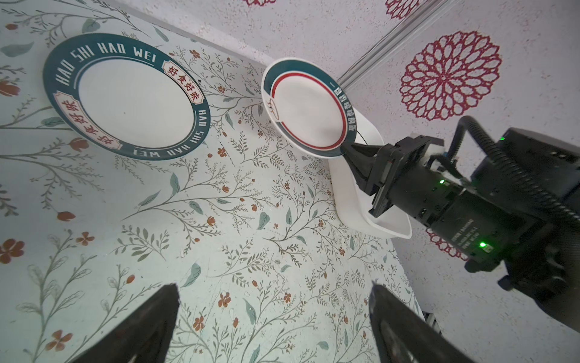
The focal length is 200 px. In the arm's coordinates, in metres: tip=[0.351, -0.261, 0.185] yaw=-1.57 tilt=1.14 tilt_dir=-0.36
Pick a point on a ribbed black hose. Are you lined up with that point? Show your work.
Ribbed black hose: pixel (512, 170)
Spot straight below the gripper: (173, 303)
Offset right in the picture: about 0.173 m
Offset up in the picture: about 0.086 m
Picture right, in the arm's axes = (cos(yaw), sin(yaw)) = (cos(-1.57), sin(-1.57)) = (0.001, -1.000)
Picture up, in the arm's axes = (-sin(yaw), cos(yaw)) = (1.000, 0.001)
Move = offset right * picture right + offset up * picture up = 0.173 * (0.001, -1.000) + 0.086 * (1.000, 0.001) = (0.086, -0.173) m
New position = tip + move = (0.351, -0.261) + (0.086, -0.173) = (0.437, -0.434) m
Length of the move = sqrt(0.086^2 + (-0.173)^2) = 0.193 m
Lined up (within 0.02 m)? 0.193 >= 0.02, so no
